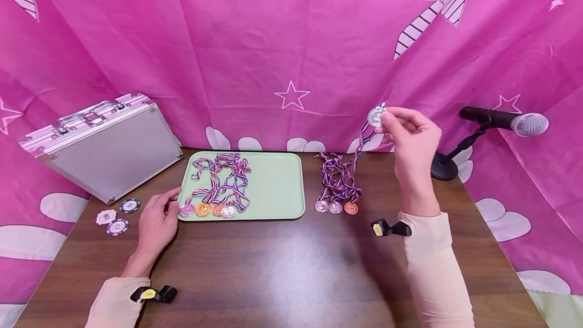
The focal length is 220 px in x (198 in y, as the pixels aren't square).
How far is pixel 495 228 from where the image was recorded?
58.3cm

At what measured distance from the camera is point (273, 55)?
407mm

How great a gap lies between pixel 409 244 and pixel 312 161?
38.5 cm

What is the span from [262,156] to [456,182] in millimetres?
600

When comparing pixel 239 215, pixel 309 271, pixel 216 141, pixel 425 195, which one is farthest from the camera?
pixel 216 141

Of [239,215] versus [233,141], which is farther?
[233,141]

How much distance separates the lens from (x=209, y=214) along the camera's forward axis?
1.720 feet

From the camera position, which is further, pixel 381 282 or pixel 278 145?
pixel 278 145

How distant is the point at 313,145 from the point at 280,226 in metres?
0.279

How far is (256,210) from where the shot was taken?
540mm

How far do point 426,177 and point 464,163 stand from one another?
464 mm

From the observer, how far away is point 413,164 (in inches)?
13.07

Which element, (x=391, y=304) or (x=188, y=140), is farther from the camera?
(x=188, y=140)

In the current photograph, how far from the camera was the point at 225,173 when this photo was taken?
0.596m

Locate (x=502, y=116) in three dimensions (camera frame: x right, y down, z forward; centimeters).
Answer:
(44.4, -11.7, 49.0)

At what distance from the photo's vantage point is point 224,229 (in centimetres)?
51.2

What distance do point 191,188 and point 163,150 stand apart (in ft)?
0.392

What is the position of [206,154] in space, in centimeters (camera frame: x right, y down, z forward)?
(-26.2, -3.0, 62.0)

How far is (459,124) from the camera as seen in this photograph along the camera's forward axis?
668mm

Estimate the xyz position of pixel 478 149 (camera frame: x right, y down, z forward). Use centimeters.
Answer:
(50.3, -4.7, 62.9)

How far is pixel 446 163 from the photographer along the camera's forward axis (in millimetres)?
699

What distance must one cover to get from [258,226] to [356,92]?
1.328ft

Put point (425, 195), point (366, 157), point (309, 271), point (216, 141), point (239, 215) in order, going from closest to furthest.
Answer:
point (425, 195) < point (309, 271) < point (239, 215) < point (216, 141) < point (366, 157)
